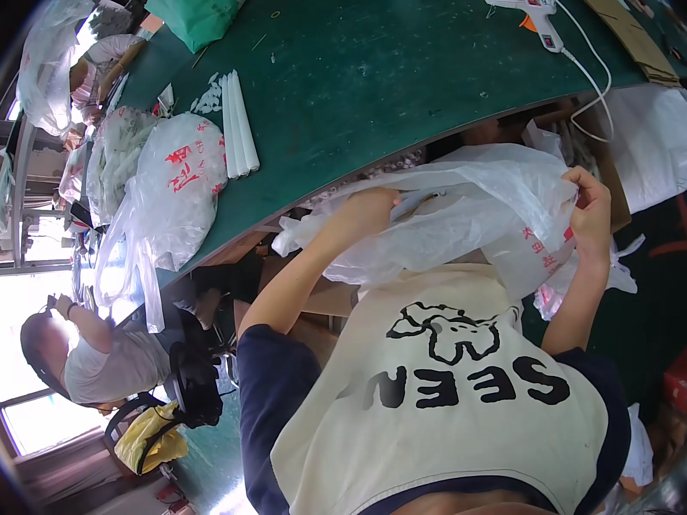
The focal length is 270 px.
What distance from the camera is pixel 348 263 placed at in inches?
14.83

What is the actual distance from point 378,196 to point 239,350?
0.891 ft

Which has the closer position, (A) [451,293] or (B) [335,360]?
(B) [335,360]

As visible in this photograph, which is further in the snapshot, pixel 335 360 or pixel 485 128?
pixel 485 128

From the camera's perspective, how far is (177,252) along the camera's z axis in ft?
1.322

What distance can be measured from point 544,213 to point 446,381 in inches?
6.44

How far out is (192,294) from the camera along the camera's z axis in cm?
116.7

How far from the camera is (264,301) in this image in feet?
1.055

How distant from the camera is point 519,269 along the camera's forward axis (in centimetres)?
30.9

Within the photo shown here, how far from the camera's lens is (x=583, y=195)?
19.3cm

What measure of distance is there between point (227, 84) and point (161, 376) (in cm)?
95.2

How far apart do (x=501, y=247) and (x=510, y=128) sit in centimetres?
51.9

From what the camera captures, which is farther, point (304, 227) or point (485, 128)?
point (485, 128)

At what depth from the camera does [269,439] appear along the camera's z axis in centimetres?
17.8

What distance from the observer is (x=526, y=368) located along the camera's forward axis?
17.9 centimetres

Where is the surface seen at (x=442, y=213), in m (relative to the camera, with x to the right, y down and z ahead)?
(0.118, -0.053, 0.297)

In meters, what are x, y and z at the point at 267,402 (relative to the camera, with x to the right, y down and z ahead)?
(-0.075, 0.138, 0.220)

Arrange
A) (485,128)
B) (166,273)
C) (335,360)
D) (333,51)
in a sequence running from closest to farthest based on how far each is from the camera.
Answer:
1. (335,360)
2. (333,51)
3. (166,273)
4. (485,128)

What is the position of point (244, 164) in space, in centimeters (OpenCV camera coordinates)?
(-15.2, -14.1, 36.7)

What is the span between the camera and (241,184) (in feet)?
1.288

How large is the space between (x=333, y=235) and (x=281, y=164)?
0.141 metres

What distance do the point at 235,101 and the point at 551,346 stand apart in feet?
2.130

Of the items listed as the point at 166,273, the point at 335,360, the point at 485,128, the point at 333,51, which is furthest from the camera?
the point at 485,128
